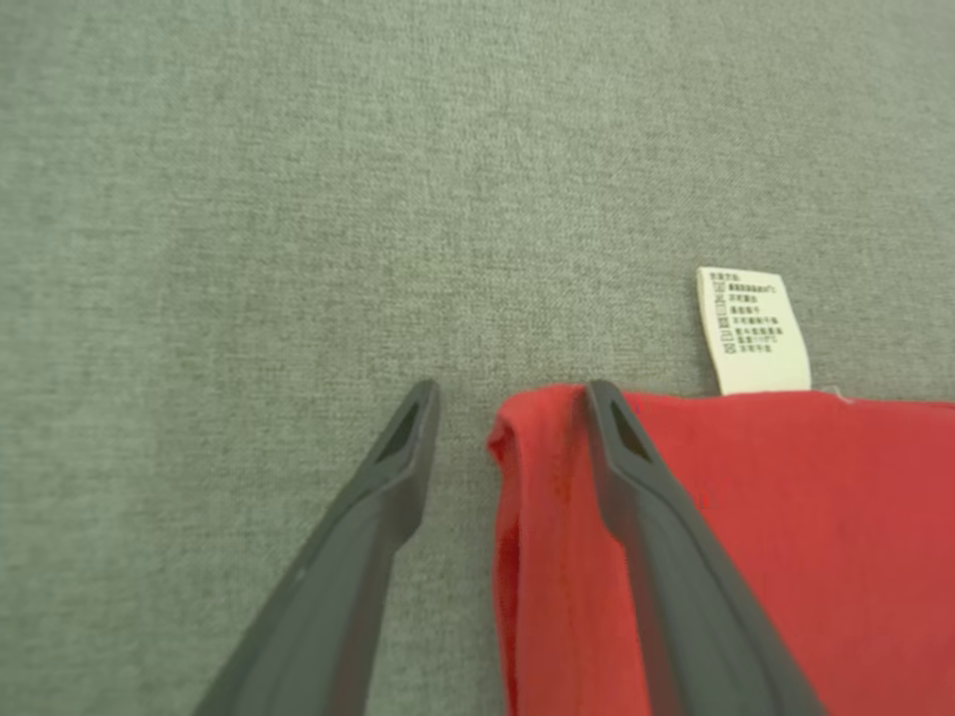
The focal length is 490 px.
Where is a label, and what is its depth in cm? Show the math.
Position in the image: (752, 331)
Opposite edges: (743, 270), (763, 391)
Size in the image = √((763 - 743)² + (391 - 270)²) = 123 px
Real size ≈ 2.9 cm
Distance = focal length · real size / size in the image = 490 · 2.9 / 123 = 11.6 cm
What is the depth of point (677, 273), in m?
0.114
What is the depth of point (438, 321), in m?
0.101
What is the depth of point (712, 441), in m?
0.107
